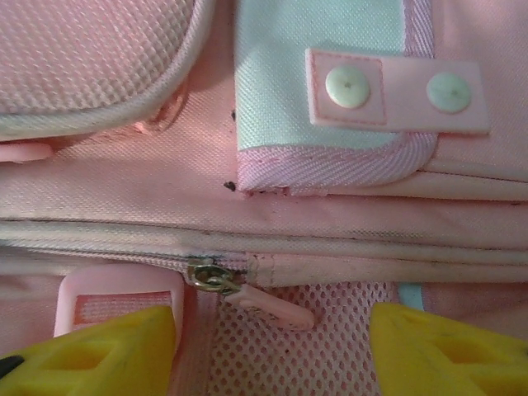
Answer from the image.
If you read the photo like a line of Hebrew text, does the pink buckle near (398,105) come after or before the middle?
Before

Within the frame, could more equal-width items be lined up side by side to the right of the pink buckle than to its left?
No

